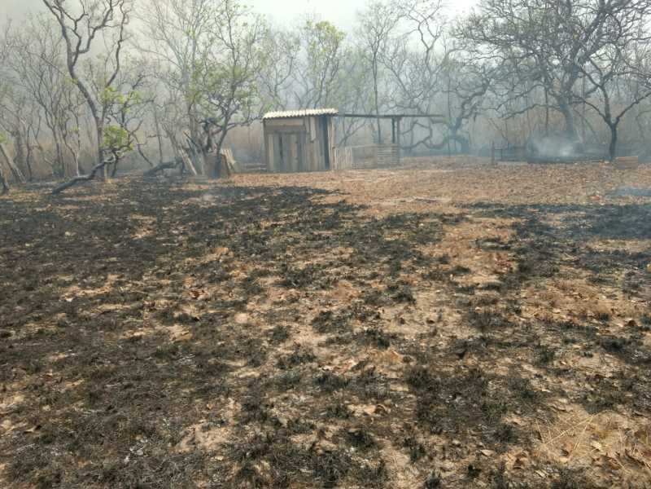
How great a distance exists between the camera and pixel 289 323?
5.75 metres

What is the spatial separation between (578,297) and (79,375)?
19.1 feet

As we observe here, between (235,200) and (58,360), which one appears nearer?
(58,360)

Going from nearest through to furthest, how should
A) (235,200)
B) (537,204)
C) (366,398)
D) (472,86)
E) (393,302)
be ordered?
1. (366,398)
2. (393,302)
3. (537,204)
4. (235,200)
5. (472,86)

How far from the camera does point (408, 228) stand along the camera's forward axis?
10.6 metres

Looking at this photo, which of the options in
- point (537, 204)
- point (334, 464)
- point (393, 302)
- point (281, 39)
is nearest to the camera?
point (334, 464)

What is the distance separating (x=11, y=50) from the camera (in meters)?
36.1

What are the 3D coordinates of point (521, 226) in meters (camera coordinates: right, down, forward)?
(4.26, -0.40, 10.33)

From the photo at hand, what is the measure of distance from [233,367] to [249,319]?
4.31 ft

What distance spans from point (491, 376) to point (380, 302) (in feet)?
7.16

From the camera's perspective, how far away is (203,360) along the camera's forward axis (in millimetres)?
4816

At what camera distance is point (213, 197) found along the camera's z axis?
697 inches

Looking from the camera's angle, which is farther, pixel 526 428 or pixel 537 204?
pixel 537 204

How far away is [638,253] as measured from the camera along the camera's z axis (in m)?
7.84

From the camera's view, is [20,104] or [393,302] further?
[20,104]

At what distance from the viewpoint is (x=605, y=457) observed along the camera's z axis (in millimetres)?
3186

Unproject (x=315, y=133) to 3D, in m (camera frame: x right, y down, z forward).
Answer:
(-0.63, -6.86, 29.27)

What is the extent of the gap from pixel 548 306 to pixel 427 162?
28.8m

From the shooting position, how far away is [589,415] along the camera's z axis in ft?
12.0

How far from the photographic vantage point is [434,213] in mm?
12266

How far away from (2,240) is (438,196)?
39.5ft

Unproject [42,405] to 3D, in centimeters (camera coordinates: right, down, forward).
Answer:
(-241, 137, 404)

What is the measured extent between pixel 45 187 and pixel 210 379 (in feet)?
75.5
